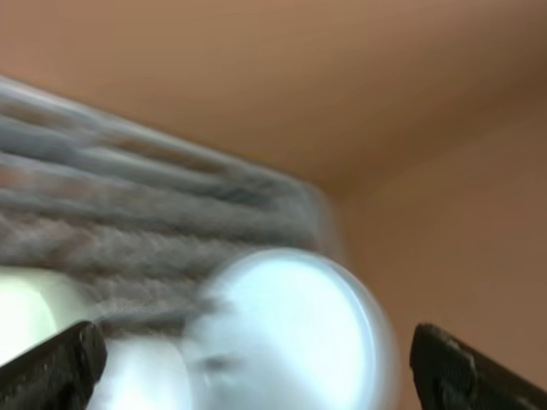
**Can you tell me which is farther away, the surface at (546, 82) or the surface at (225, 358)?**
The surface at (546, 82)

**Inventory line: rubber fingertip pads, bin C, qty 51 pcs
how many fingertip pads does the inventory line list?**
It lists 51 pcs.

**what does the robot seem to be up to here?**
It seems to be reaching toward some pale, rounded items by a grey slatted rack, though the blur makes it hard to be sure.

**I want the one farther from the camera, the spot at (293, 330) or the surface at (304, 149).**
The surface at (304, 149)

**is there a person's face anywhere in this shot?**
No, there's no face in view.

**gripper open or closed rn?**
Open, fingers apart

